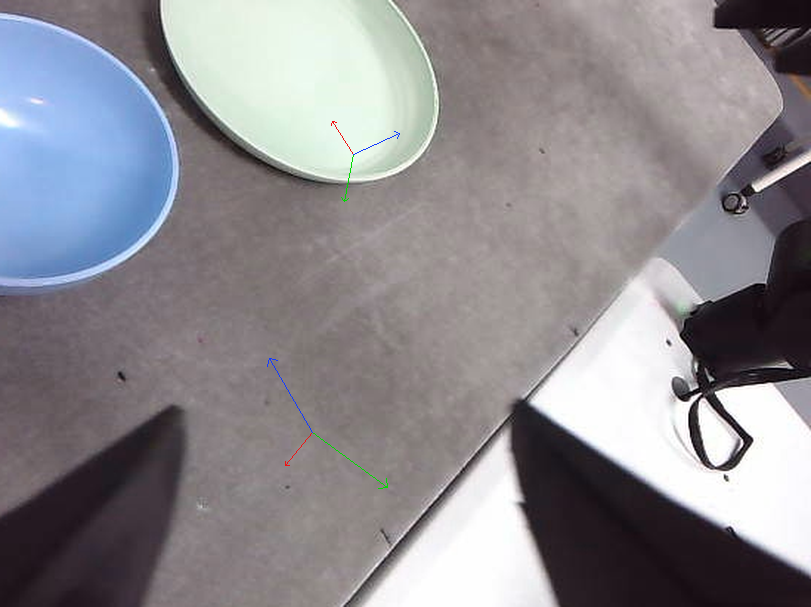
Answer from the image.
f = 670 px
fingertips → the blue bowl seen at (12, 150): 0.282 metres
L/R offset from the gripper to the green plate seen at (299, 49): left: 0.036 metres
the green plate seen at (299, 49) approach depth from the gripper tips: 0.387 metres
